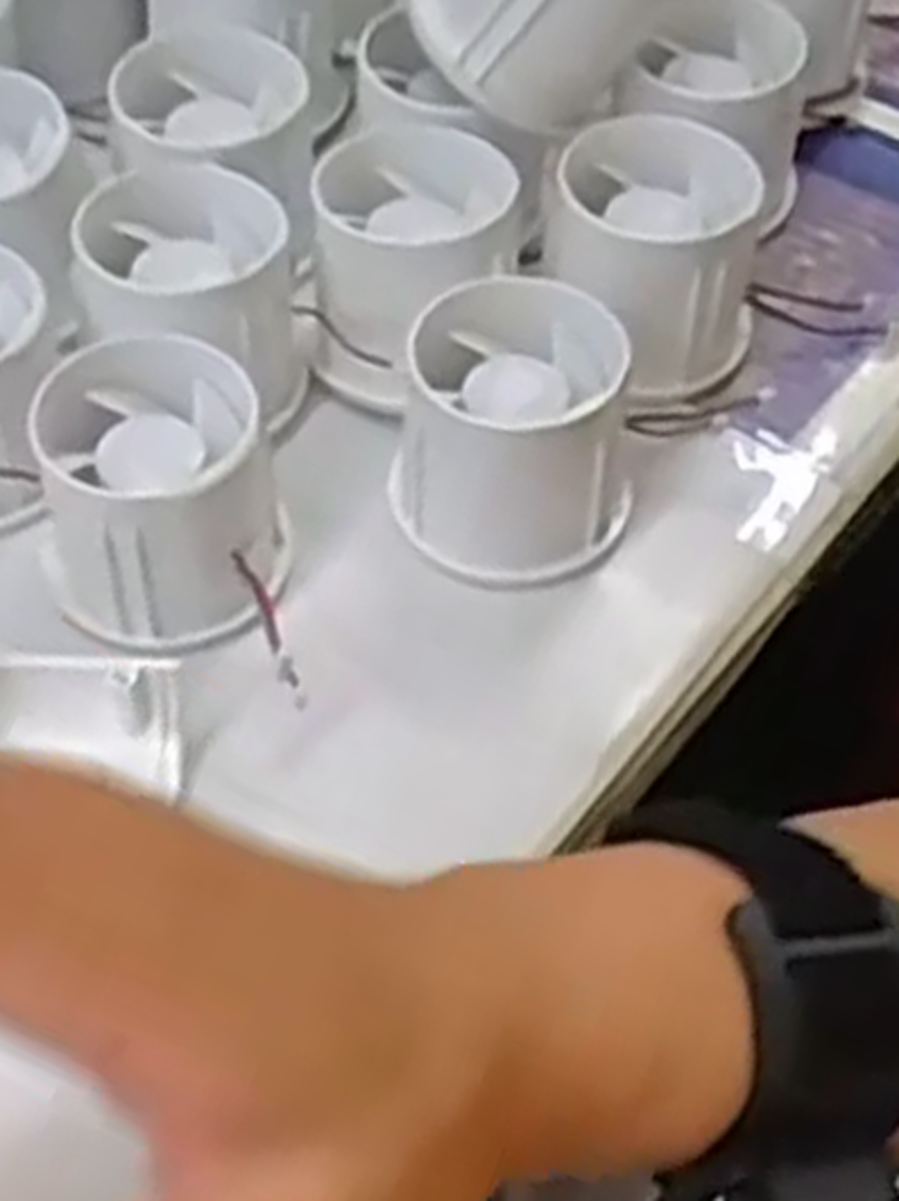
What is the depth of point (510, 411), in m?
0.407
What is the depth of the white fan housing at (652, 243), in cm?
47.0
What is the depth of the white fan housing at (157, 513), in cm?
42.0
